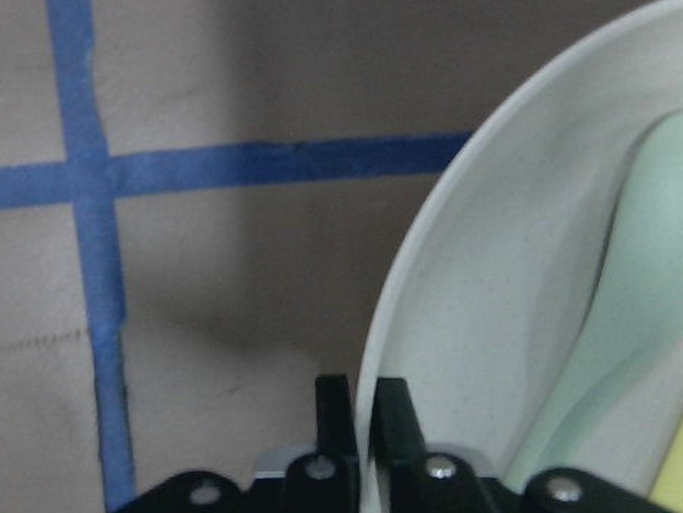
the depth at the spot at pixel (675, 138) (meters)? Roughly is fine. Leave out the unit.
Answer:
0.19
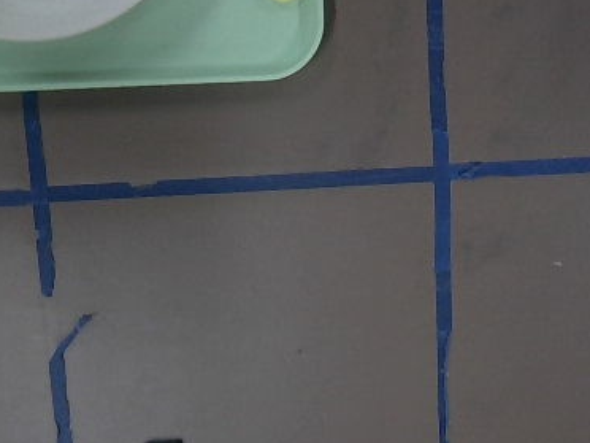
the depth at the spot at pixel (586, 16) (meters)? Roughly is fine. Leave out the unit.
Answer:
0.43
